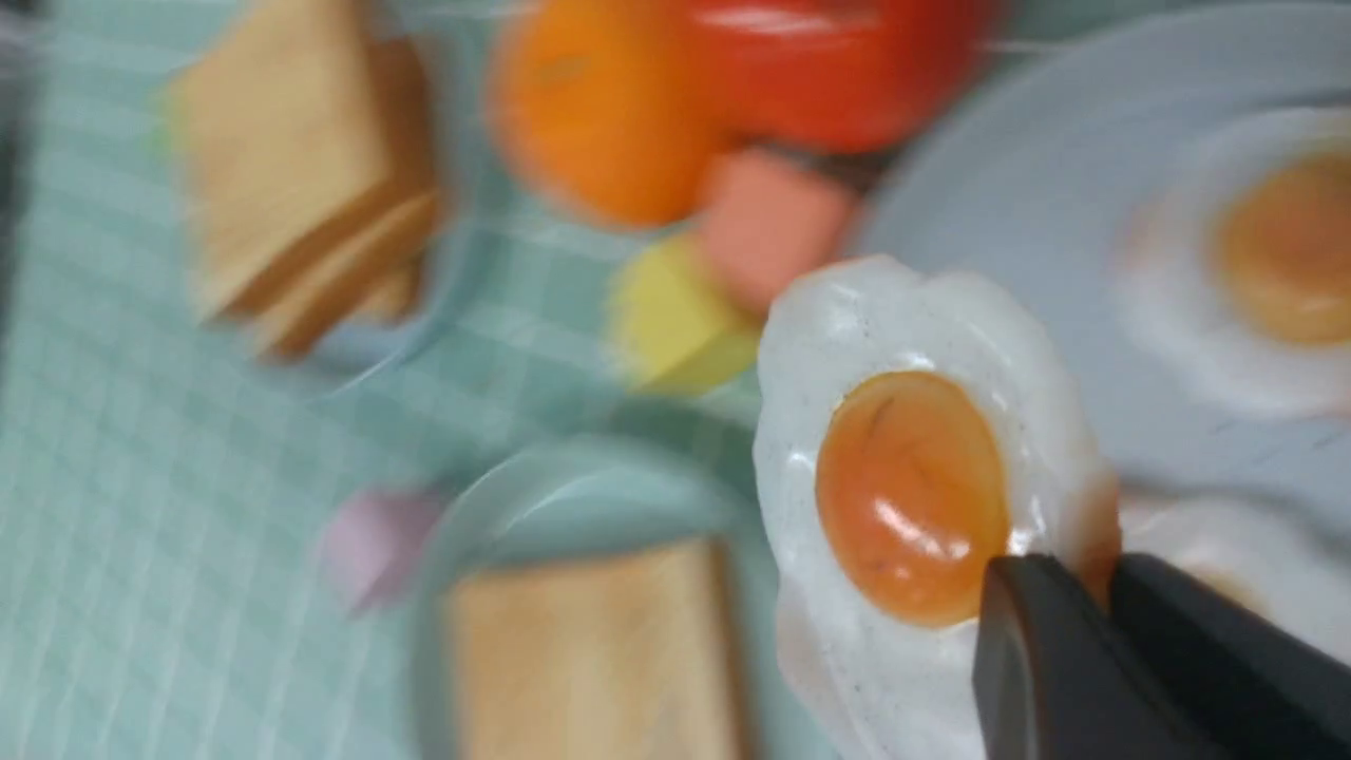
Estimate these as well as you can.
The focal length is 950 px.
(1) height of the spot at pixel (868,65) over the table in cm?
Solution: approx. 6.0 cm
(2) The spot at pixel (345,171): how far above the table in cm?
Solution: approx. 5.3 cm
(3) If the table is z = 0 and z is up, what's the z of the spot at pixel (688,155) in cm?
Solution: approx. 3.9 cm
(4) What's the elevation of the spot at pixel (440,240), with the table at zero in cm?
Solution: approx. 1.9 cm
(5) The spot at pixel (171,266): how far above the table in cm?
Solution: approx. 0.0 cm
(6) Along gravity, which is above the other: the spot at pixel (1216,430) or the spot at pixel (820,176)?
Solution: the spot at pixel (820,176)
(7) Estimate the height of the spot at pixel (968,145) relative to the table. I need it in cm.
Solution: approx. 1.9 cm
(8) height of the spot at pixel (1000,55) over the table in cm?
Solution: approx. 1.6 cm
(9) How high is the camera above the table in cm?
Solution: approx. 25.2 cm
